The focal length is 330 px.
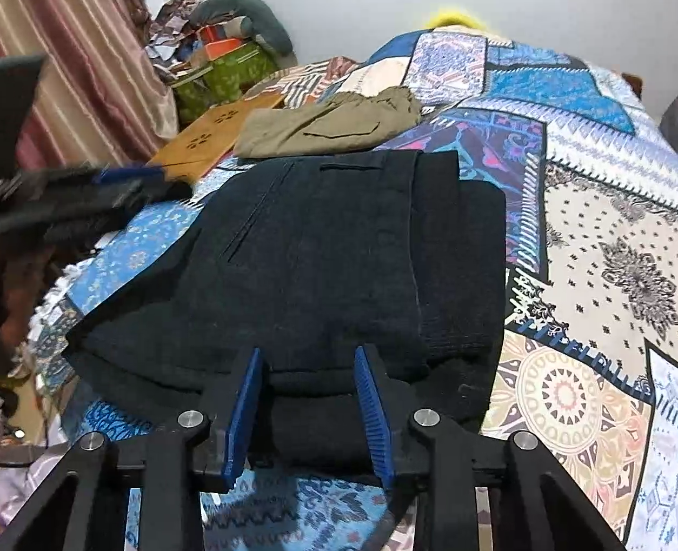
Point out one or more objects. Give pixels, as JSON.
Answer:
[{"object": "patchwork quilt", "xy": [615, 252]}]

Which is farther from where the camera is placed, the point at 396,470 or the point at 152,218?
the point at 152,218

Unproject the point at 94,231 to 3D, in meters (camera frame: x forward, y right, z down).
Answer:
(0.133, -0.121, -0.022)

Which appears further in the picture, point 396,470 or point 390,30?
point 390,30

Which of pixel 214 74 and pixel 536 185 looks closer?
pixel 536 185

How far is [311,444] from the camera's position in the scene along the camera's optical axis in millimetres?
109

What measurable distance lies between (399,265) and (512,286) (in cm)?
7.9

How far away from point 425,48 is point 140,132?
1.523 m

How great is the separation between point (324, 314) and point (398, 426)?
71mm

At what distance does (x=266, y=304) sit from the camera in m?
0.151

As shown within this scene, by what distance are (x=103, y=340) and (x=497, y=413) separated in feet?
0.708

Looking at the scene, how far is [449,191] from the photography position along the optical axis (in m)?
0.194

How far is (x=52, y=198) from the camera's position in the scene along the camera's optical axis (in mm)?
119

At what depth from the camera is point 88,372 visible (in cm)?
15.4

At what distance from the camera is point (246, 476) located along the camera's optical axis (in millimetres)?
112

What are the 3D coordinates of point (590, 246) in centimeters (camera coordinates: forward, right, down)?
(22.1, 21.2, -2.4)

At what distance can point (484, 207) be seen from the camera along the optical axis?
198mm

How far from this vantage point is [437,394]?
0.123 m
